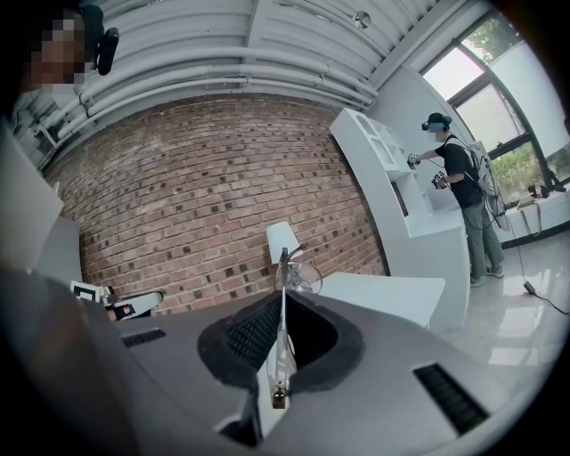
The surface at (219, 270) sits 62.8 cm from the camera.
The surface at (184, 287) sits 55.1 cm from the camera.
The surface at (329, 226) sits 88.6 cm from the camera.
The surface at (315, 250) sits 81.4 cm from the camera.
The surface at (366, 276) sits 55.8 cm from the camera.
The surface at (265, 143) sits 88.1 cm from the camera.
